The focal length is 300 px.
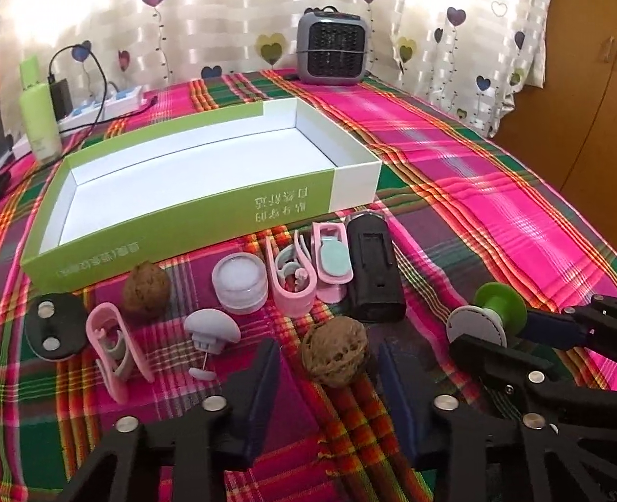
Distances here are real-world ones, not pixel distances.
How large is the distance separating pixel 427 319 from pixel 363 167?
102mm

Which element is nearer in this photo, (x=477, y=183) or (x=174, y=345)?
(x=174, y=345)

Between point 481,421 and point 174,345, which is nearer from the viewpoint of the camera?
point 481,421

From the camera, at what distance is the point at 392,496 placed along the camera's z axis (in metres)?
0.09

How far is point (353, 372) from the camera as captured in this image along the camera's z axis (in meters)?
0.11

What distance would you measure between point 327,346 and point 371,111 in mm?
346

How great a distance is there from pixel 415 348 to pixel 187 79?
601 mm

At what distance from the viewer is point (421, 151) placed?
27.8 centimetres

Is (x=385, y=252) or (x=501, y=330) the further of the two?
(x=385, y=252)

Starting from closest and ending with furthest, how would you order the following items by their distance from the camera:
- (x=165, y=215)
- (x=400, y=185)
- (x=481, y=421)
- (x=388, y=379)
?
(x=481, y=421)
(x=388, y=379)
(x=165, y=215)
(x=400, y=185)

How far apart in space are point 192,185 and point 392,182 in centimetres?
16.1

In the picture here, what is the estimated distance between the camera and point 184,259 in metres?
0.17

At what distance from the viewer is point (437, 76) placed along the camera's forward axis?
2.362ft

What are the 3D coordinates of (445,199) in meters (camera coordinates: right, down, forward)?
(0.110, -0.043, 0.224)

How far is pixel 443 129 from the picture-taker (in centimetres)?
35.1

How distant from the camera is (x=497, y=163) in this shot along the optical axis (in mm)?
296

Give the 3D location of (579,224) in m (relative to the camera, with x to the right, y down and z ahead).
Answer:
(0.292, -0.035, 0.229)

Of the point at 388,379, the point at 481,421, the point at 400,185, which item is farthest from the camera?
the point at 400,185

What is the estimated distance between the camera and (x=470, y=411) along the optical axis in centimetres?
6.5

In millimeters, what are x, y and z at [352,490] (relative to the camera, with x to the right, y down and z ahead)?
(16, 93, 89)

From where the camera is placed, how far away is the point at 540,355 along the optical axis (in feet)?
0.42

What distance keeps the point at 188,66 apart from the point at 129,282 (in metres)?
0.54

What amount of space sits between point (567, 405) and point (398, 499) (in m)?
0.07
